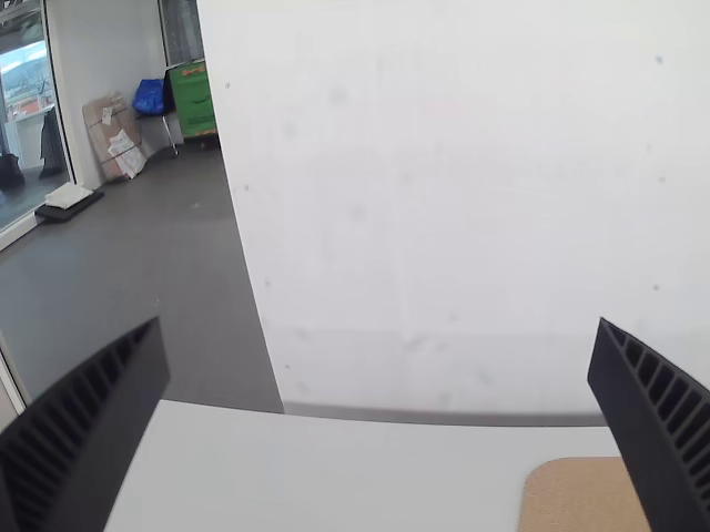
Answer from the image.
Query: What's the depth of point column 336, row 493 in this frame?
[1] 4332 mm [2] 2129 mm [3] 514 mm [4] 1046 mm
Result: 3
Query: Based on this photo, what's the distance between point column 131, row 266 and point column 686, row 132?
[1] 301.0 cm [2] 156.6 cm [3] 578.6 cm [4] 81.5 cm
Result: 1
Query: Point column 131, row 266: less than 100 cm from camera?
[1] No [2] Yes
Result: 1
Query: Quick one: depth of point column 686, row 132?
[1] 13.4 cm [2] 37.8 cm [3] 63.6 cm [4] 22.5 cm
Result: 3
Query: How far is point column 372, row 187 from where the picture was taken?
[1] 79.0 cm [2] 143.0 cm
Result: 1
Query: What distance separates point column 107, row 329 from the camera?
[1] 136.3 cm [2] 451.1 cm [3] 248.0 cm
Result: 3
